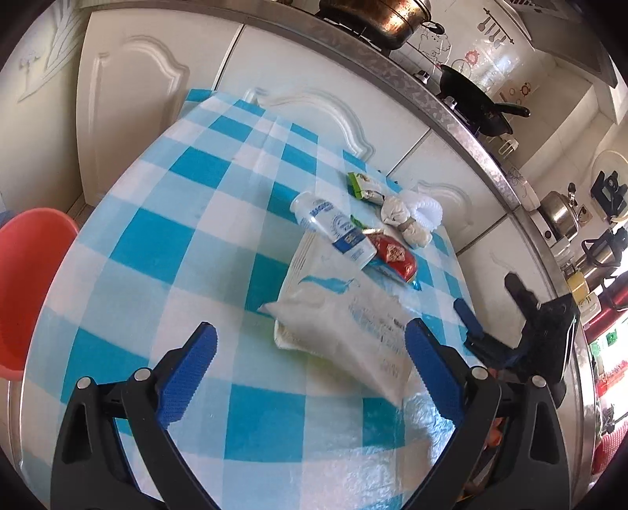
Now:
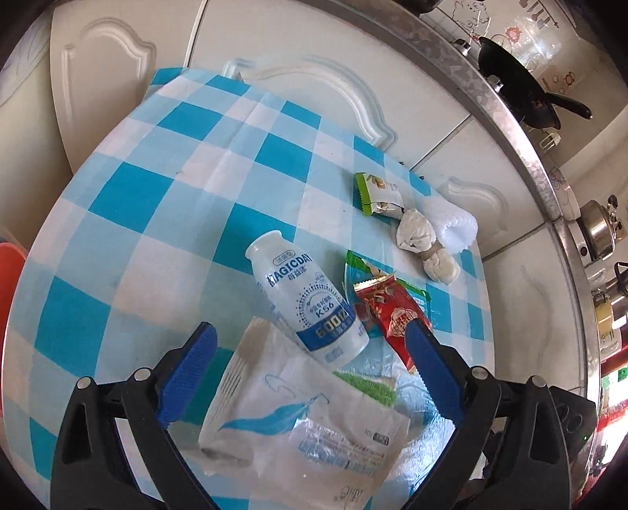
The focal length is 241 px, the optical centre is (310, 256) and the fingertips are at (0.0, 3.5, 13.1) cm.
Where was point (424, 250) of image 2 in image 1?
[402, 222]
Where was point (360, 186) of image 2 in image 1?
[352, 181]
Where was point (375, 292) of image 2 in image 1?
[373, 235]
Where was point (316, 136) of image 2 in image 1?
[317, 148]
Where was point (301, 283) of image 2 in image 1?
[331, 214]
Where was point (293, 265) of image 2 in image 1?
[325, 205]
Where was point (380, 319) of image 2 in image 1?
[380, 250]
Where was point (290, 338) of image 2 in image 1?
[330, 244]
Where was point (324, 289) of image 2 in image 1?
[345, 218]
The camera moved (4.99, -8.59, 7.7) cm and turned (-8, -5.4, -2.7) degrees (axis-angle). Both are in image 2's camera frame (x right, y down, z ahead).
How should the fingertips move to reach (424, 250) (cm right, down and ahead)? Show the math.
Match in image 1: (402, 222)
Lens distortion: small
With the camera's turn undone = (402, 222) rotated by (8, 5.4, 2.7) degrees = (435, 190)
Disparity in y = 190 - 250 = -60 px
Pixels from centre = 190 - 256 = -66 px
Depth = (focal length · move down - pixels from centre · move ahead) / disparity = (241 · (-8.59) - (-66) · 7.7) / (-60) = (-2070.19 - (-508.2)) / (-60) = -1561.99 / (-60) = 26.0 cm
Right of the camera ≈ 13.4 cm
Down from the camera ≈ -0.6 cm
From the fingertips = (right, down, depth) - fingertips = (13.4, -0.6, 26.0) - (0.0, 3.5, 13.1) = (13.4, -4.1, 12.9) cm
Between the fingers? no
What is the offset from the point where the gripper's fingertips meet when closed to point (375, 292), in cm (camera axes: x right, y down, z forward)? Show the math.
Match in image 1: (373, 235)
Lens distortion: small
With the camera's turn undone = (373, 235) rotated by (8, 5.4, 2.7) degrees = (401, 203)
Disparity in y = 203 - 292 = -89 px
Pixels from centre = 203 - 256 = -53 px
Depth = (focal length · move down - pixels from centre · move ahead) / disparity = (241 · (-8.59) - (-53) · 7.7) / (-89) = (-2070.19 - (-408.1)) / (-89) = -1662.09 / (-89) = 18.7 cm
Right of the camera ≈ 5.2 cm
Down from the camera ≈ 2.9 cm
From the fingertips = (right, down, depth) - fingertips = (5.2, 2.9, 18.7) - (0.0, 3.5, 13.1) = (5.2, -0.6, 5.6) cm
Between the fingers? no
